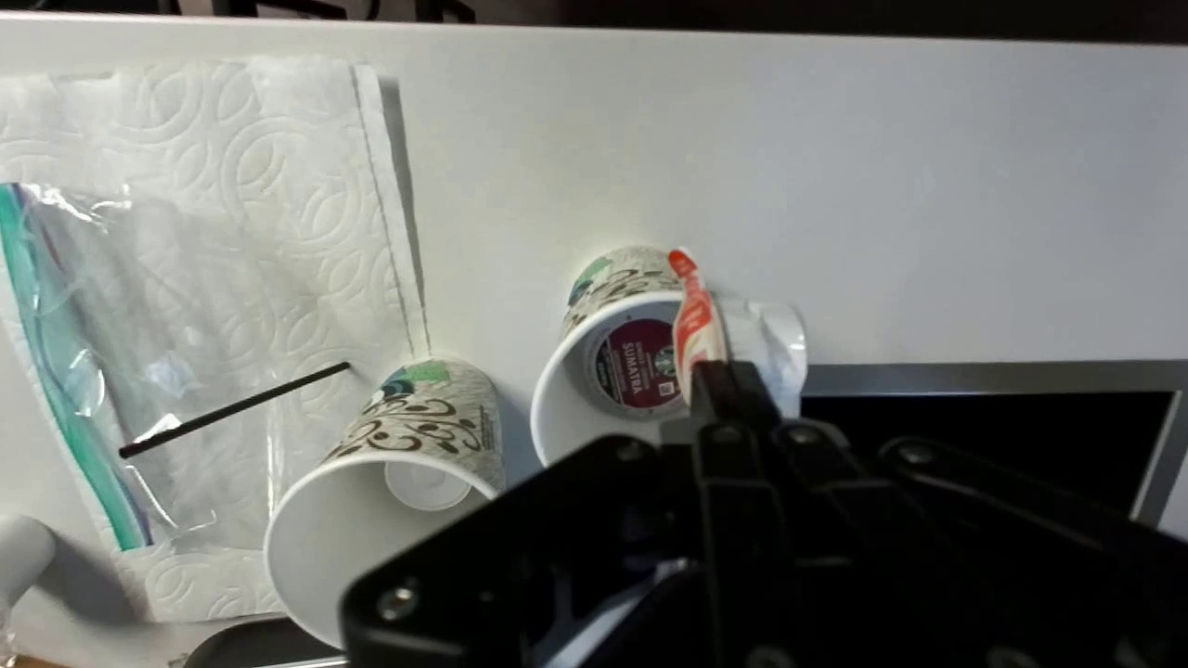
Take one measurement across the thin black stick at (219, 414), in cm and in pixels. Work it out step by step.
Actual size ≈ 12.0 cm
Edge pixels: (120, 454), (349, 363)
Apparent size = √((349 - 120)² + (454 - 363)²) = 246 px
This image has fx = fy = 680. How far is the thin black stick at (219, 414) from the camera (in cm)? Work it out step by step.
Distance from the camera = focal length × actual size / apparent size = 680 × 12.0 / 246 = 33.2 cm
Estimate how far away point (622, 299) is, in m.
0.21
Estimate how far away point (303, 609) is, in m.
0.24
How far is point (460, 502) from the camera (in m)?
0.30
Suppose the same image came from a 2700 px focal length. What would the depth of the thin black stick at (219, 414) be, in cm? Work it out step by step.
Distance from the camera = focal length × actual size / apparent size = 2700 × 12.0 / 246 = 131.7 cm
